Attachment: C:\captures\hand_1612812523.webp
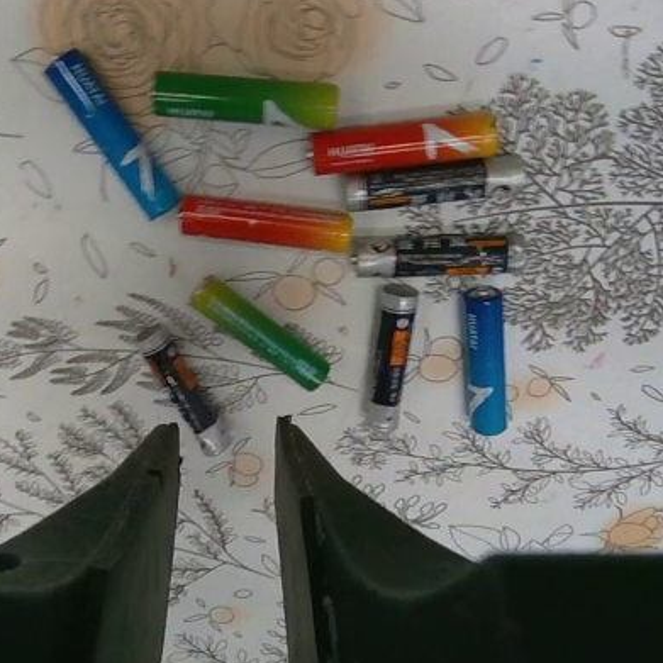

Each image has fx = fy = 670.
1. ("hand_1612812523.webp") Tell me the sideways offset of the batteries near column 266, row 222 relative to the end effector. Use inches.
0.4 inches right
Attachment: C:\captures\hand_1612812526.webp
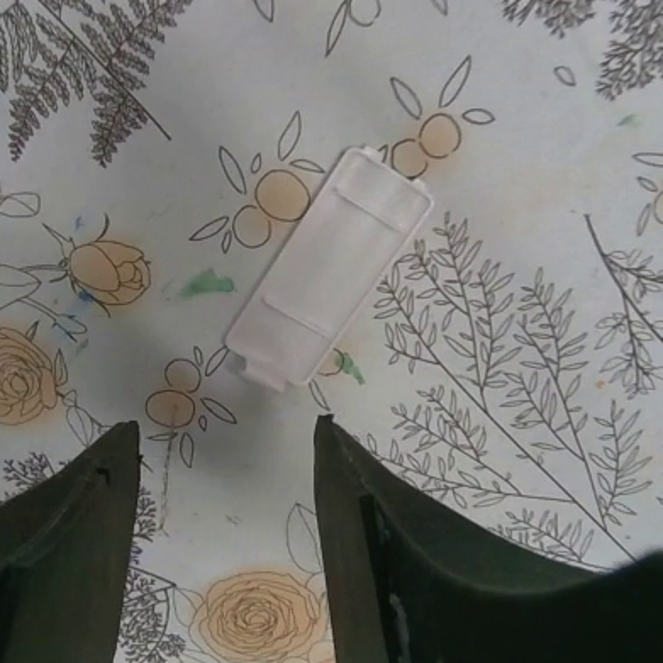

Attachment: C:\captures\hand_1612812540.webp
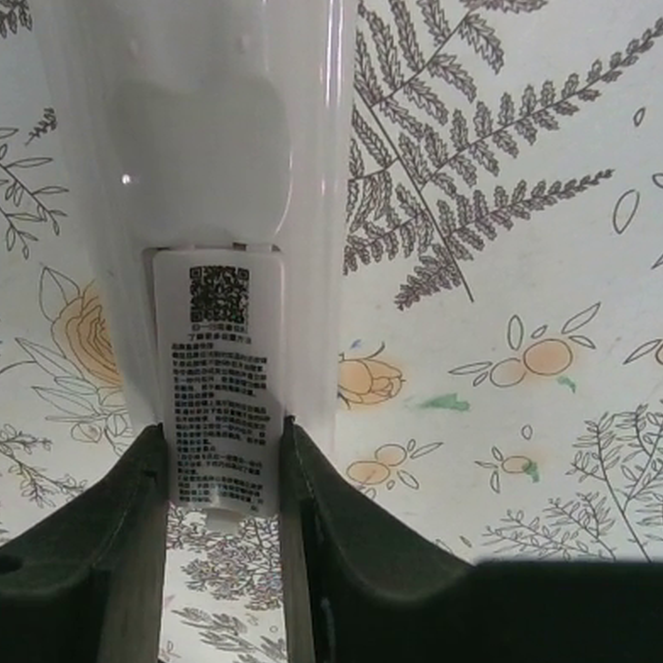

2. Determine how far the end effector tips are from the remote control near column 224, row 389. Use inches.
0.9 inches
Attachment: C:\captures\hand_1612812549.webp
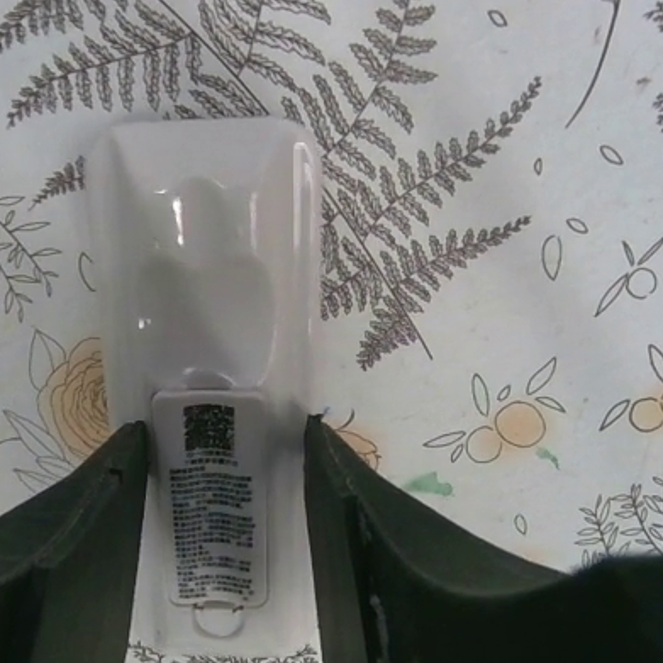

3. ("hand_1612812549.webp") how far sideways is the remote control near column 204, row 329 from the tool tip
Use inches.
0.2 inches left
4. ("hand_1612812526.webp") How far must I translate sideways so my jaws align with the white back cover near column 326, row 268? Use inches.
0.9 inches right
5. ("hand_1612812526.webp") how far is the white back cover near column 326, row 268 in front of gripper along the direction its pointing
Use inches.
1.4 inches
